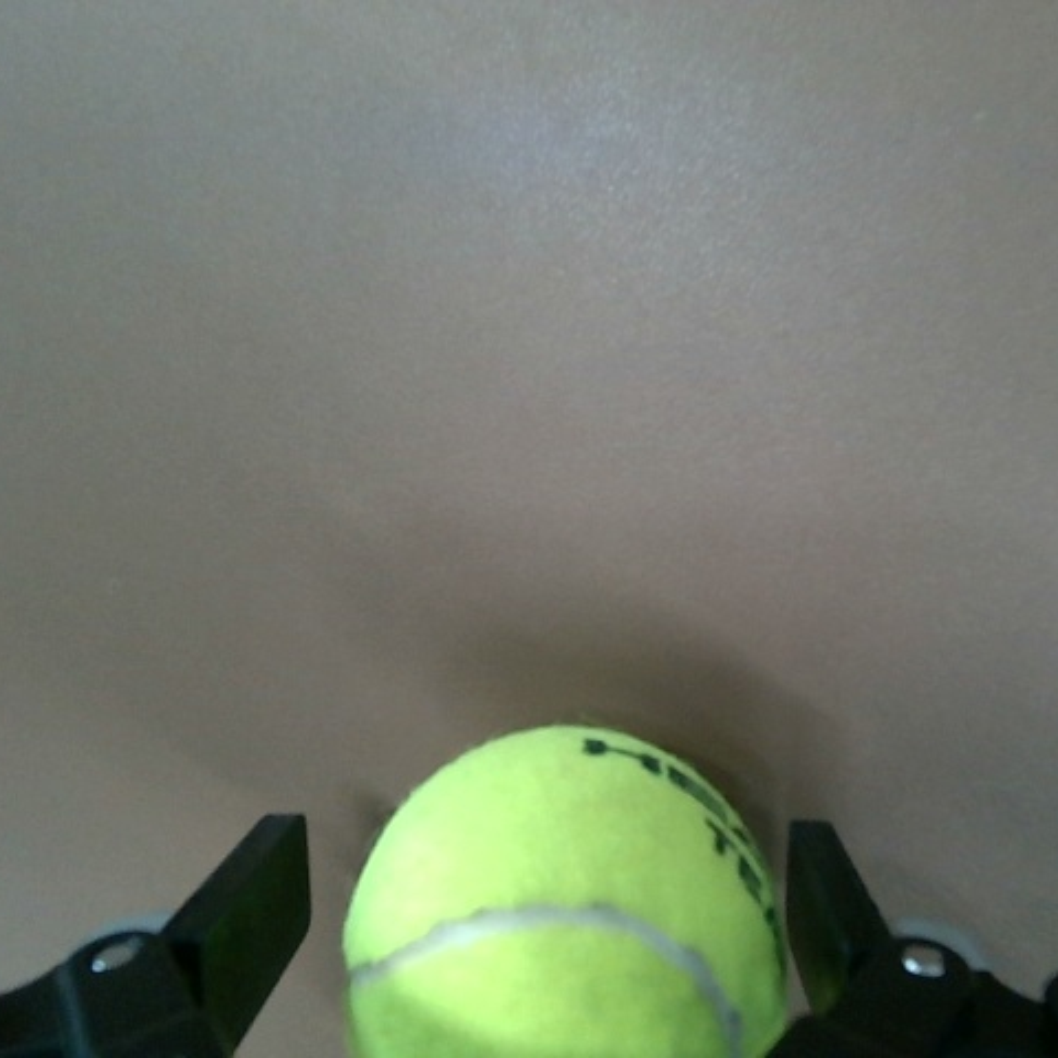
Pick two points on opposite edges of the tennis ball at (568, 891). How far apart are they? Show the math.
Actual span ≈ 6.1 cm
Opposite edges: (355, 891), (772, 891)
Apparent span = 772 - 355 = 417 px
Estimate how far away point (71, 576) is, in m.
0.165
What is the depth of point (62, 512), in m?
0.163
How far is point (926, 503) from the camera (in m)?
0.139
